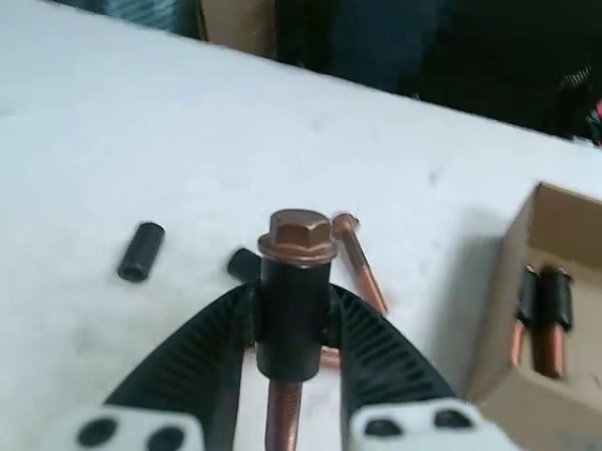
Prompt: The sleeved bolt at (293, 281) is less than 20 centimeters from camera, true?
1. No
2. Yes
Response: 2.

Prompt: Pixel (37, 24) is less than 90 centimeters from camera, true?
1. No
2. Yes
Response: 2.

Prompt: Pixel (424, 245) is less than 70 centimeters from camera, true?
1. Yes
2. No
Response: 1.

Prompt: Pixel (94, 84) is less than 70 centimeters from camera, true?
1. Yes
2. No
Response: 1.

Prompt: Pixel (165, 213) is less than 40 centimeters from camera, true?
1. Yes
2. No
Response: 1.

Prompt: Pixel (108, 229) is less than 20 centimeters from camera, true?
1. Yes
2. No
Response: 2.

